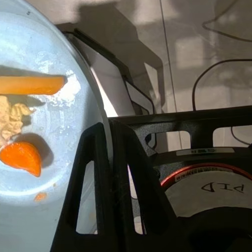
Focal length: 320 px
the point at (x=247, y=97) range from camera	1.113 m
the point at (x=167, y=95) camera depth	1.123 m
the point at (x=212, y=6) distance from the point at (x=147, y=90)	0.316 m
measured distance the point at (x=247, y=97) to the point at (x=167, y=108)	0.252 m
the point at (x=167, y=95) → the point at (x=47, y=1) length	0.501 m
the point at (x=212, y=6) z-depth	1.021 m
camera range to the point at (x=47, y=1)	1.034 m
